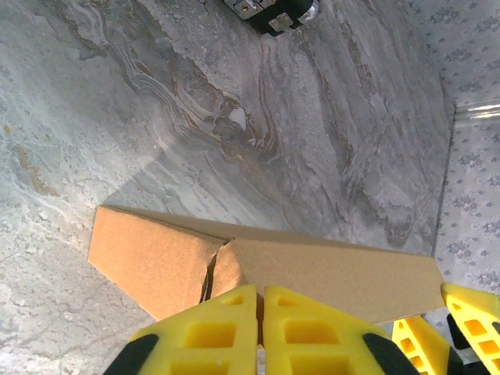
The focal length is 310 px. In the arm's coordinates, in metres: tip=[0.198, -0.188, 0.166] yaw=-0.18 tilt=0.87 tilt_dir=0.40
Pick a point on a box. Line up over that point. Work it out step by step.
Box: at (167, 259)
Spot straight below the gripper: (192, 277)
Error right in the image ≈ -0.001 m
Error up in the image ≈ 0.004 m
Image right, in the arm's axes = (cos(yaw), sin(yaw)) = (cos(-0.18), sin(-0.18)) = (0.984, -0.179)
Image up, in the arm's axes = (-sin(yaw), cos(yaw)) = (0.179, 0.984)
Move = error right × image right + error up × image up = -0.001 × (0.984, -0.179) + 0.004 × (0.179, 0.984) = (0.000, 0.004) m
New position = tip + move = (0.198, -0.188) + (0.000, 0.004) = (0.198, -0.184) m
Distance to move = √(0.000² + 0.004²) = 0.004 m
Already lined up (within 0.02 m)? 0.004 < 0.02, so yes
